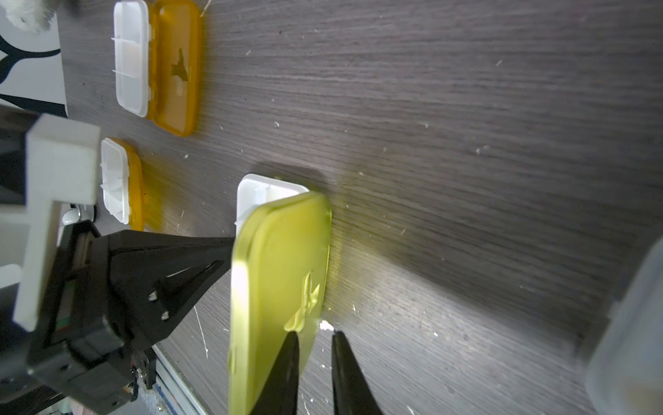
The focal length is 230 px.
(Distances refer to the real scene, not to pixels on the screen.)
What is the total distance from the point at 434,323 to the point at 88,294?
0.182m

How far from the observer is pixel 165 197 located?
269mm

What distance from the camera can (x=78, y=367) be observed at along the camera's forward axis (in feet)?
0.352

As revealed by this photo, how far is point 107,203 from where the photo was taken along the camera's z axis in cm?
30.3

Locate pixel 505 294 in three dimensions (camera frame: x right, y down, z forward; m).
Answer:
(0.080, 0.035, 0.101)

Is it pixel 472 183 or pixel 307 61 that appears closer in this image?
pixel 472 183

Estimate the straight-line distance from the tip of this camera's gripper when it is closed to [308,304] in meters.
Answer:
0.037

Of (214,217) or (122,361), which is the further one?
(214,217)

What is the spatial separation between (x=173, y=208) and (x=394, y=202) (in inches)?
9.72

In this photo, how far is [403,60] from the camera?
0.110 meters

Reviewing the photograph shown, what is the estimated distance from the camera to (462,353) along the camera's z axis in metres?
0.114

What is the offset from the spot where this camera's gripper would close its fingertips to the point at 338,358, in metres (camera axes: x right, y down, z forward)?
(0.005, -0.001, -0.012)

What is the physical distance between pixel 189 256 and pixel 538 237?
0.189m

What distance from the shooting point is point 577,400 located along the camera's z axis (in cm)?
9.2

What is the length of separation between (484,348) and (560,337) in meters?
0.028

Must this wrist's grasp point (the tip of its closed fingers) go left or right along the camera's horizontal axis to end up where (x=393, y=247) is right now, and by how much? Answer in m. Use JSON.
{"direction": "right", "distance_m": 0.038}

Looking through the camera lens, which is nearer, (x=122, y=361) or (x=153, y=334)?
(x=122, y=361)

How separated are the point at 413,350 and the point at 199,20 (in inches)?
10.52

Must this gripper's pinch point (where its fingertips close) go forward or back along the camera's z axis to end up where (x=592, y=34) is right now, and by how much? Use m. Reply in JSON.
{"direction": "back", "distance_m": 0.018}

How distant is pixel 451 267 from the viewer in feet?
0.365

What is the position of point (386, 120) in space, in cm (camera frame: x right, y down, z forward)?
(3.3, -4.2, 11.8)

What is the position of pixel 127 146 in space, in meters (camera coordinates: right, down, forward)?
(-0.239, -0.071, 0.284)

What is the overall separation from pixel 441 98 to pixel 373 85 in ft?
0.111

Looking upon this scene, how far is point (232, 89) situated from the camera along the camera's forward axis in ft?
0.585

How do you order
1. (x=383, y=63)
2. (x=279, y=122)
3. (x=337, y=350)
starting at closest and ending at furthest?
(x=337, y=350)
(x=383, y=63)
(x=279, y=122)

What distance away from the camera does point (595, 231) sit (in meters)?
0.083

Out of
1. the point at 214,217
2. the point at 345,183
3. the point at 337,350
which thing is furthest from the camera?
the point at 214,217
